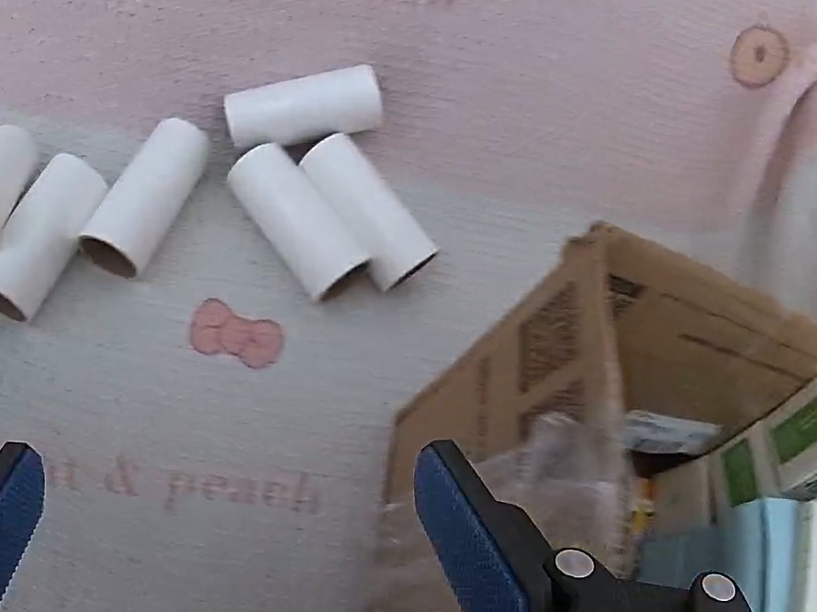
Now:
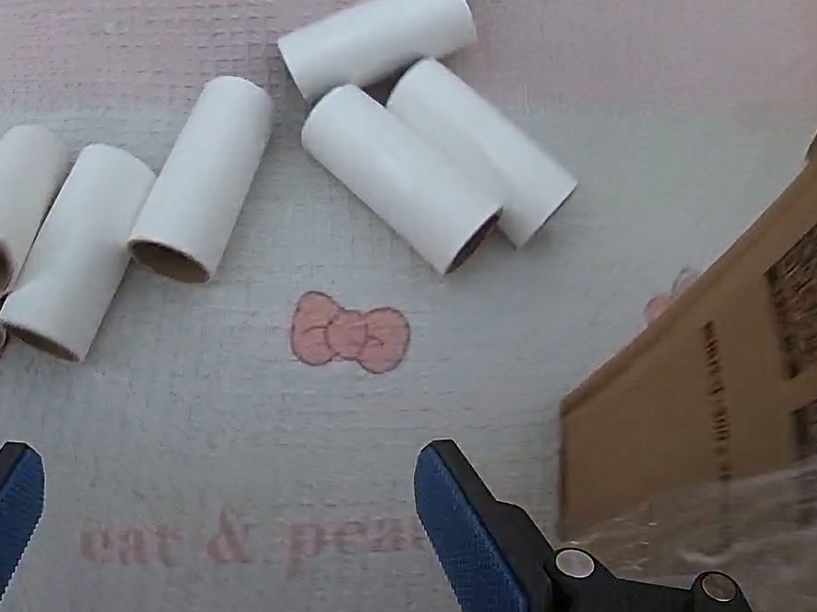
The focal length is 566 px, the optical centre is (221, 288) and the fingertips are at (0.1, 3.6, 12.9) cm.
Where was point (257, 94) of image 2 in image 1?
[200, 137]
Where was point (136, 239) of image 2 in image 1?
[86, 235]
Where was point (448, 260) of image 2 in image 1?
[321, 291]
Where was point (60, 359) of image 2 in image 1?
[9, 318]
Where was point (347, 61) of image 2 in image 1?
[275, 124]
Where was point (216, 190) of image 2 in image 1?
[154, 207]
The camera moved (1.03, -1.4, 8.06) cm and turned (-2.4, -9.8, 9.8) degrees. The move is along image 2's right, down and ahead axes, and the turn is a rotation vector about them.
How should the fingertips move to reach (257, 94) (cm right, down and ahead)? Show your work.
Same point in image 1: (200, 137)
Lens distortion: too large to triangulate
Depth ~ 30.6 cm
Right of the camera ~ 2.0 cm
Down from the camera ~ -11.0 cm
From the fingertips = (right, down, depth) - fingertips = (2.0, -11.0, 30.6) - (0.1, 3.6, 12.9) = (1.9, -14.6, 17.7) cm
Between the fingers? no
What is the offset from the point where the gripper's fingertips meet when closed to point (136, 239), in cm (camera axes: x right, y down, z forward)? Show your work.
Same point in image 1: (86, 235)
Lens distortion: too large to triangulate
Depth ~ 26.7 cm
Right of the camera = (x - centre x) * depth / focal length = (136 - 221) * 26.7 / 566 = -4.0 cm
Down from the camera = (y - centre y) * depth / focal length = (239 - 288) * 26.7 / 566 = -2.3 cm
From the fingertips = (right, down, depth) - fingertips = (-4.0, -2.3, 26.7) - (0.1, 3.6, 12.9) = (-4.1, -5.9, 13.8) cm
Between the fingers? no
